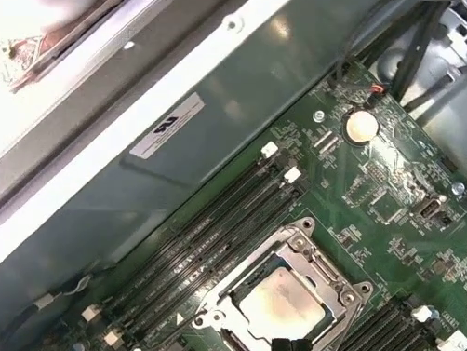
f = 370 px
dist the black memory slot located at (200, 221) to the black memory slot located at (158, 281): 5 centimeters
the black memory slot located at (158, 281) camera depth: 24 centimeters
